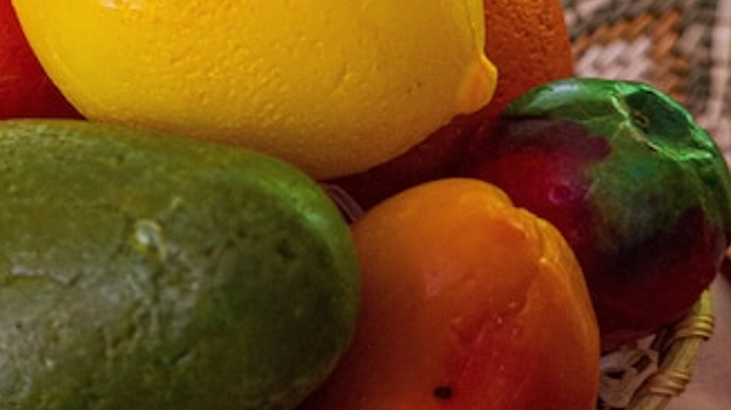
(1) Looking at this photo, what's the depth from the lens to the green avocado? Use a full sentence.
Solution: The estimated depth of the green avocado from the camera is 299 millimeters.
